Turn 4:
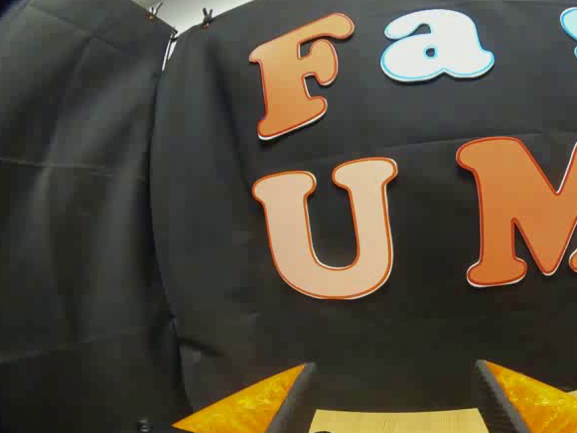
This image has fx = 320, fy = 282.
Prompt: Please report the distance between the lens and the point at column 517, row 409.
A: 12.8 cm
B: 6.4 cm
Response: B

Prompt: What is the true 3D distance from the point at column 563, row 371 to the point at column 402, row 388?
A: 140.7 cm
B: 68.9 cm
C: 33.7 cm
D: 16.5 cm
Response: C

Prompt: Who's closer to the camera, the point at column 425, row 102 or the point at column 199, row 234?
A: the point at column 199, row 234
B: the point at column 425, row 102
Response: B

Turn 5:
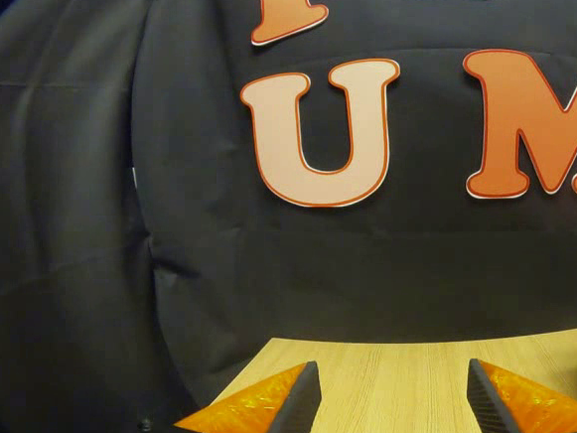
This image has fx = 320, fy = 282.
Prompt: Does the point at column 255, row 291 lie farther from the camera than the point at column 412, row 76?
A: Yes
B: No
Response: A

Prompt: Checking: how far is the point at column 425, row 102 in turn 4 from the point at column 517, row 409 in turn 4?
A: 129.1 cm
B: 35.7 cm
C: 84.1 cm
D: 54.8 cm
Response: D

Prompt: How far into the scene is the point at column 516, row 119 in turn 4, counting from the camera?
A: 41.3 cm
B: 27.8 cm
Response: A

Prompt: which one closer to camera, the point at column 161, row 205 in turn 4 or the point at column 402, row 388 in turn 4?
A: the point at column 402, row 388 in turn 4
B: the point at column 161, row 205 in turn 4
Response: A

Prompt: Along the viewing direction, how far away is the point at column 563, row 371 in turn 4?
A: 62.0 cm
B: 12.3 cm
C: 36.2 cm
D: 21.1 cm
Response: C

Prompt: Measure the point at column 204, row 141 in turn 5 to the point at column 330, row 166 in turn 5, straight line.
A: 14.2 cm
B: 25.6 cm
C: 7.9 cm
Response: B

